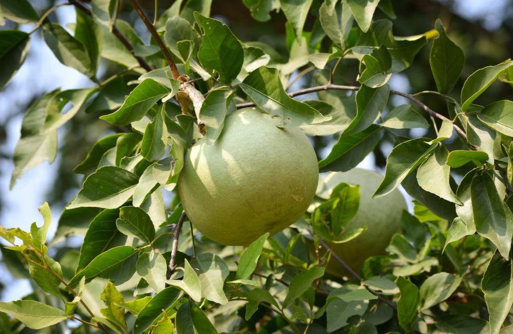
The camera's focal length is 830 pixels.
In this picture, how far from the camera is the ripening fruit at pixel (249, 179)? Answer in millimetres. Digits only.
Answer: 530
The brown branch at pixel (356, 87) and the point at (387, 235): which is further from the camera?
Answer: point at (387, 235)
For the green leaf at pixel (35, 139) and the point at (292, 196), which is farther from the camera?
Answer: green leaf at pixel (35, 139)
